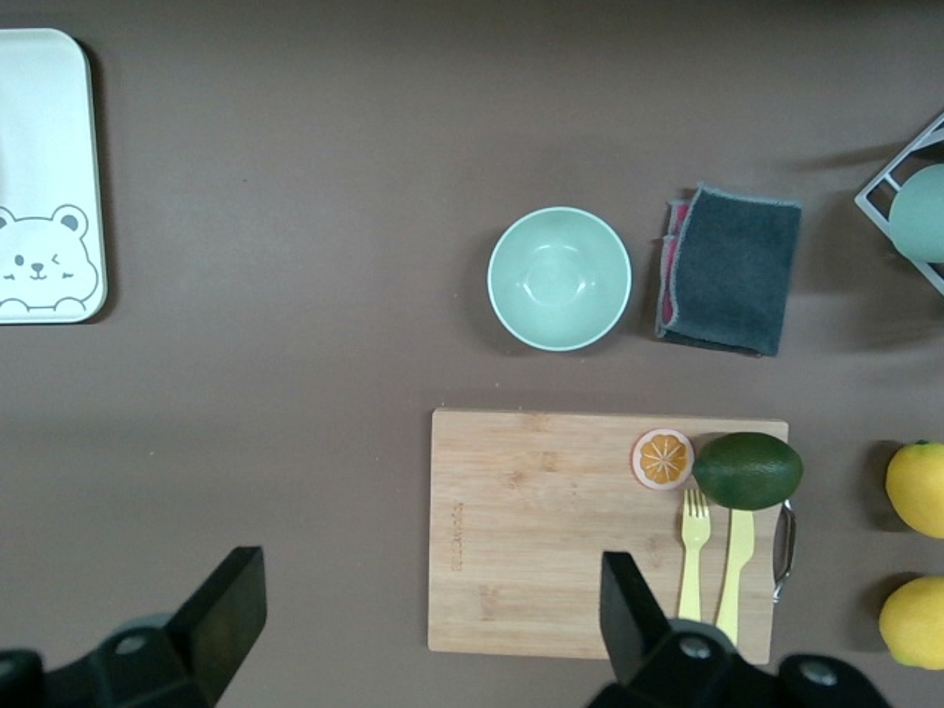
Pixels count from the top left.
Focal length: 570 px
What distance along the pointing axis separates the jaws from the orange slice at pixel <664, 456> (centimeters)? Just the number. 35.1
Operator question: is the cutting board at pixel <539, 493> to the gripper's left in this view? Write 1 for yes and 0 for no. 0
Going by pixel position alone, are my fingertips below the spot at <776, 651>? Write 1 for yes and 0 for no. 0
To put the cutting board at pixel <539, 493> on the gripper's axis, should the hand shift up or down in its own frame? down
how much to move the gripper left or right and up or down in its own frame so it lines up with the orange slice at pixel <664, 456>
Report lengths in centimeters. right: 18.7, then down: 7.3
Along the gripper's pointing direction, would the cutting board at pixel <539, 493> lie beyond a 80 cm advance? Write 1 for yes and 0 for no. 0
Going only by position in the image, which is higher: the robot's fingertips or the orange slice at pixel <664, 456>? the orange slice at pixel <664, 456>
